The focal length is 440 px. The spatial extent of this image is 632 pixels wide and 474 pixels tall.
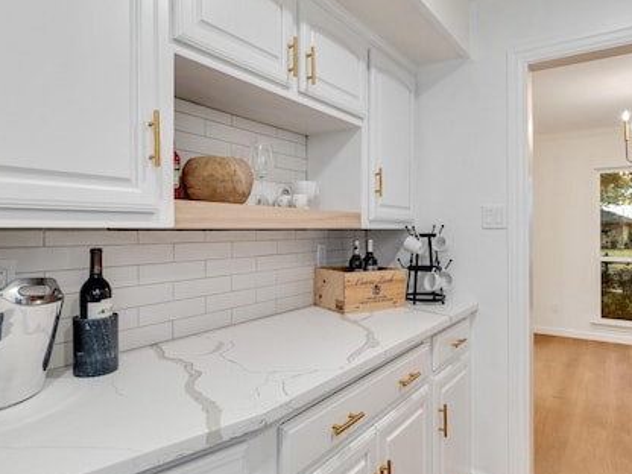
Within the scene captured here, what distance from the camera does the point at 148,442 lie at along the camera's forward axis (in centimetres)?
78

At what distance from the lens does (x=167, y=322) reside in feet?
4.84

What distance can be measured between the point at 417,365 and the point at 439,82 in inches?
57.2

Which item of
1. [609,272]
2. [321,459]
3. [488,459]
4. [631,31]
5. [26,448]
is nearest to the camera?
[26,448]

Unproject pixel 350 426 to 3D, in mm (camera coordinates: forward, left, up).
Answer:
(1190, -96, -508)

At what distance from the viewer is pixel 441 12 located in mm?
1811

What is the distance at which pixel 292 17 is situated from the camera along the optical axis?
4.89ft

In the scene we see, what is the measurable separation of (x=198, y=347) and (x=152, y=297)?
0.22 m

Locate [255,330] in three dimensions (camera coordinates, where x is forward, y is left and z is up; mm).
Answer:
(1613, 209, -336)

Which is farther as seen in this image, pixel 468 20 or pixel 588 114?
pixel 588 114

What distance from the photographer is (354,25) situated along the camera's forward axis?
5.82ft

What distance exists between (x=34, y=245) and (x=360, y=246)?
1.52 m

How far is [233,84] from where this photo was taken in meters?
1.37

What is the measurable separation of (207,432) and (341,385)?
1.39ft

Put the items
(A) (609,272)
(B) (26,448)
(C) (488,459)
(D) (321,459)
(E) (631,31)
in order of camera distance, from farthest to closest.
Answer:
1. (A) (609,272)
2. (C) (488,459)
3. (E) (631,31)
4. (D) (321,459)
5. (B) (26,448)

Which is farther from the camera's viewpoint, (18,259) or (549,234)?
(549,234)

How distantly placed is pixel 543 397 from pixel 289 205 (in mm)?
2766

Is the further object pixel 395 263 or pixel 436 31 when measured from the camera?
pixel 395 263

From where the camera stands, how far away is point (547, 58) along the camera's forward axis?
6.40 ft

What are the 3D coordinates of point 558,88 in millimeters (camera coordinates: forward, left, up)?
(3468, -1967, 1197)

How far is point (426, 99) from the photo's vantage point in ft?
7.52

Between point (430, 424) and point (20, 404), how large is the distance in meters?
1.32

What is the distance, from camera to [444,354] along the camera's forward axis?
180 centimetres
